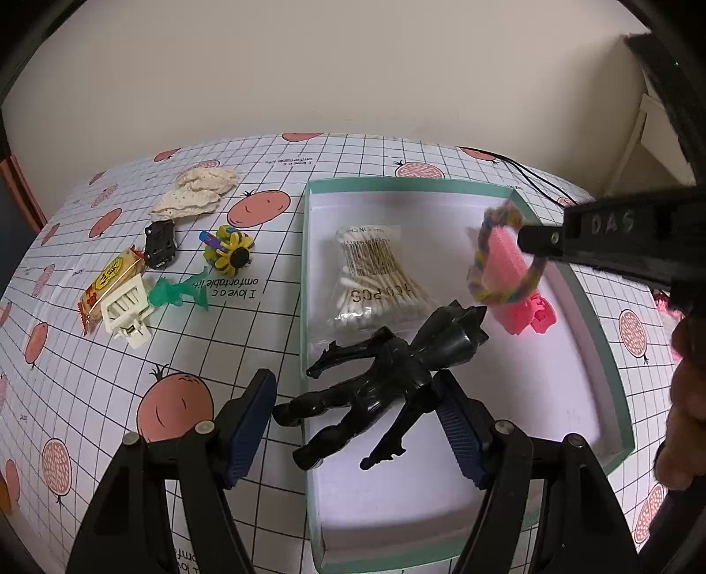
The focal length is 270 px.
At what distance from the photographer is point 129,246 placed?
0.788 feet

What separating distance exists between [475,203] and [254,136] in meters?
0.368

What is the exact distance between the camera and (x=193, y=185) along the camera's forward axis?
0.778 ft

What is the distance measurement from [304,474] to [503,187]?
0.321 meters

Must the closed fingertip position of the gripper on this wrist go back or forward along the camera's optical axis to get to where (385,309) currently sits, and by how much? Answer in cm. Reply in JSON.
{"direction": "forward", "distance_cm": 3.1}

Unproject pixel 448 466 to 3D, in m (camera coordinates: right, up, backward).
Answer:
(0.057, -0.095, -0.132)

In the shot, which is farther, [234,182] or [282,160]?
[282,160]

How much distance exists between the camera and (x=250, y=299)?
7.81 inches

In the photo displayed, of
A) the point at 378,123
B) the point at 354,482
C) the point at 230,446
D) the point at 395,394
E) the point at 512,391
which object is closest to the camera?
the point at 230,446

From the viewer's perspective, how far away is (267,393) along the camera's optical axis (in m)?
0.099

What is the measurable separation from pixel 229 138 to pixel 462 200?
407 millimetres

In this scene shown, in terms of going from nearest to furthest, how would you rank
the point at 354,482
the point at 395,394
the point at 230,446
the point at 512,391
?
the point at 230,446
the point at 395,394
the point at 354,482
the point at 512,391

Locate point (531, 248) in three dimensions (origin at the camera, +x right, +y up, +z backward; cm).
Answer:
(10.3, 3.2, -12.9)

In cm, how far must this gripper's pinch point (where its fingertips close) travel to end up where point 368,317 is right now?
4.0

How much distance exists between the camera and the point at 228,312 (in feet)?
0.628

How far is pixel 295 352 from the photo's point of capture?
0.575 feet

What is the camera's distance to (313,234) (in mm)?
233

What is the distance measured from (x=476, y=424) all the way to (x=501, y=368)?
11.3 centimetres

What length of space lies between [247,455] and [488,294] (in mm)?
141

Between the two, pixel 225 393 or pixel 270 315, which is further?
pixel 270 315

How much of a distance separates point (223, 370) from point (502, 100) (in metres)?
0.543

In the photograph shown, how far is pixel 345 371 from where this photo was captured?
16.5cm

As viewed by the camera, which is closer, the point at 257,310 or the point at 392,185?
the point at 257,310

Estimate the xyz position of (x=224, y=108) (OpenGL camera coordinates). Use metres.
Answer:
(-0.230, 0.353, -0.356)

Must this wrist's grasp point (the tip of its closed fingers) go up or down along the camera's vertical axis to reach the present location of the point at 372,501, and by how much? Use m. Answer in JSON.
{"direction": "down", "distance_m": 0.075}

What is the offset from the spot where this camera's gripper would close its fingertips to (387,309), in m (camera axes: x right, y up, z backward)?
(0.022, 0.031, -0.031)

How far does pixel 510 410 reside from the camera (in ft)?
0.486
